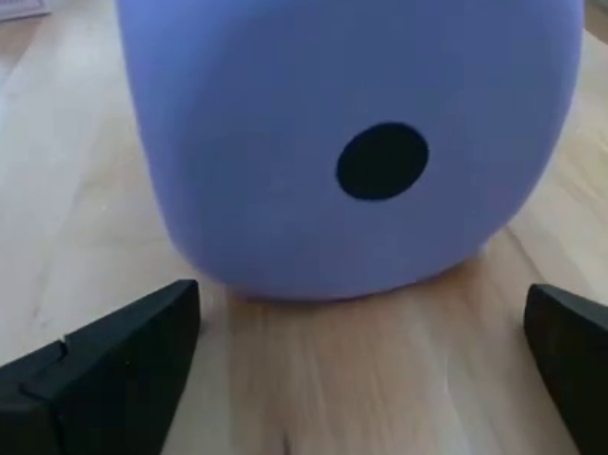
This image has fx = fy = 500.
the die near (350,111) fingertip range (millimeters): 50
